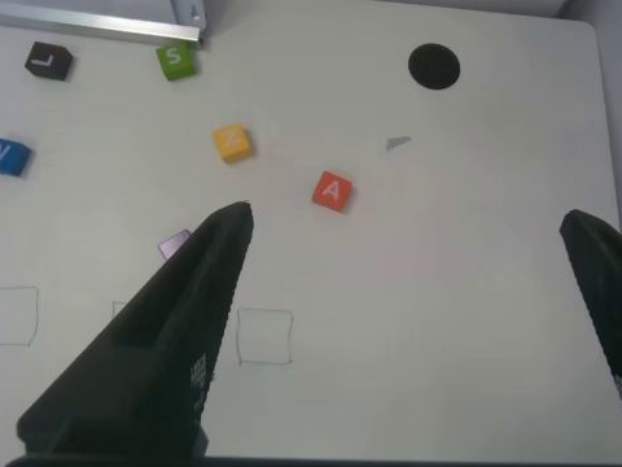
Which direction in the image, down or up, should the green square be moved toward the yellow block at (231, 140)?
down
With the gripper fingers opening to 60 millimeters, is the green square too wide to fit between them?
no
